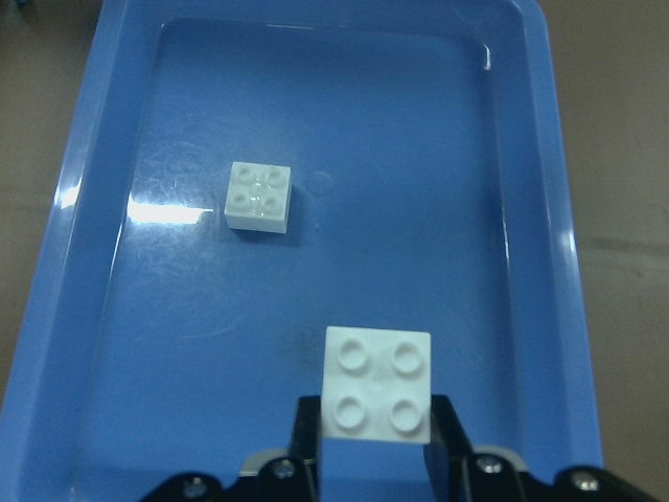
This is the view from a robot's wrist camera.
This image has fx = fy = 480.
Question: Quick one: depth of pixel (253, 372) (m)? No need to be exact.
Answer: Approximately 0.25 m.

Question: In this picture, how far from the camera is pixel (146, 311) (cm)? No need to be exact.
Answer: Somewhere near 25 cm.

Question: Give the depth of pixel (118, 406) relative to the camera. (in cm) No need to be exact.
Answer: Around 24 cm.

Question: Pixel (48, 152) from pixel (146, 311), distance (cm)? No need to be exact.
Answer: That's roughly 12 cm.

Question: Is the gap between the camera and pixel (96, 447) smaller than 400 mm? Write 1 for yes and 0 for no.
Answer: 1

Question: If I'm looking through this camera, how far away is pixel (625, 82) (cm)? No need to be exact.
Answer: I'd estimate 33 cm.

